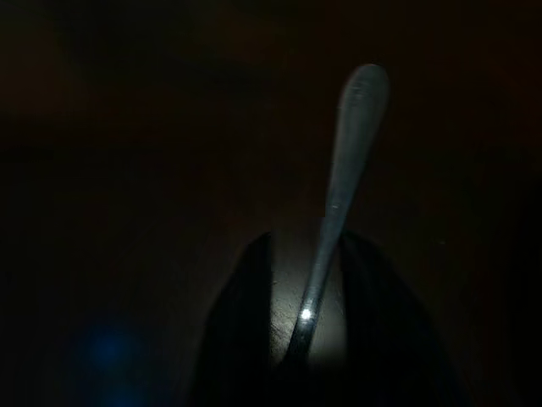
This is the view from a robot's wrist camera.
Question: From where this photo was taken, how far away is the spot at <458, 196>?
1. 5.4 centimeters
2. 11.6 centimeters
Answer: 2

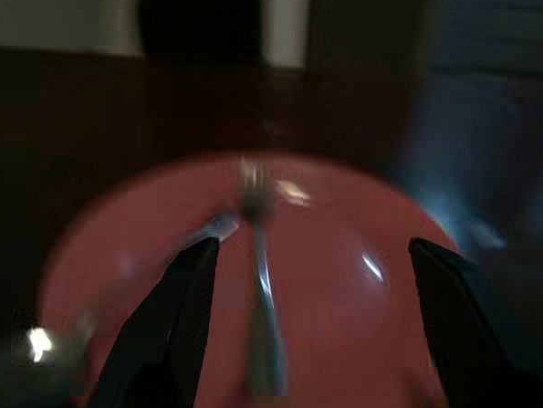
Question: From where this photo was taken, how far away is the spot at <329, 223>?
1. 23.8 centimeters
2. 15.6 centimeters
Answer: 1

